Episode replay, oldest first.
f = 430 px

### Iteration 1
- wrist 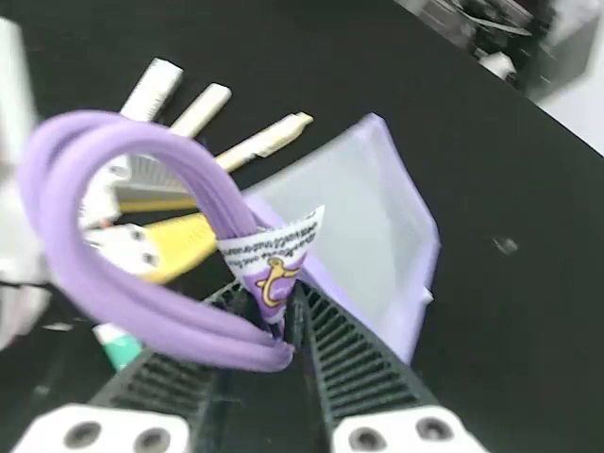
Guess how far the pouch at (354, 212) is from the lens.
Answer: Approximately 37.4 cm.
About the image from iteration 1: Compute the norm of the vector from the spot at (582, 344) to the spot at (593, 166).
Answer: Approximately 19.0 cm.
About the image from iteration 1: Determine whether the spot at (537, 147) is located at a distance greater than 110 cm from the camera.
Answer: No.

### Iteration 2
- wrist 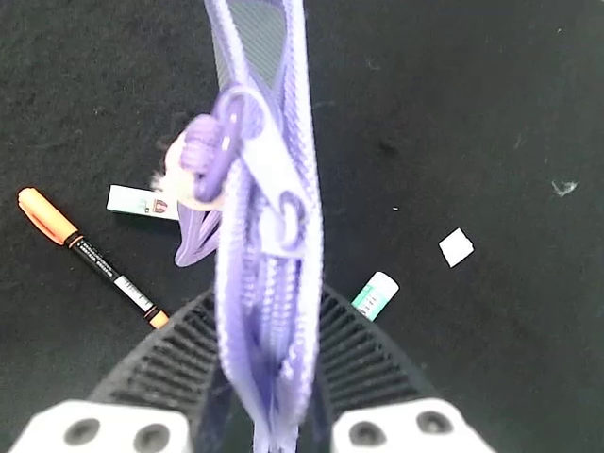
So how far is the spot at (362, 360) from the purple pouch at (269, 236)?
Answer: Approximately 3.5 cm.
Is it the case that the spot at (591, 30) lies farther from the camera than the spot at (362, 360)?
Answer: Yes.
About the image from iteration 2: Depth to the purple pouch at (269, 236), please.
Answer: Approximately 9.8 cm.
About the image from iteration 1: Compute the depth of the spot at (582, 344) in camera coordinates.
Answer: Approximately 40.2 cm.
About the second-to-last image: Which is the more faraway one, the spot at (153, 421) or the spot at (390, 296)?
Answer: The spot at (390, 296).
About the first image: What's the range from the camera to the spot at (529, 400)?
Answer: Approximately 37.4 cm.
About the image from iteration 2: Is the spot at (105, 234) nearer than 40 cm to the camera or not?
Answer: Yes.
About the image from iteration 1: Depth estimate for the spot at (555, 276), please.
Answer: Approximately 41.2 cm.
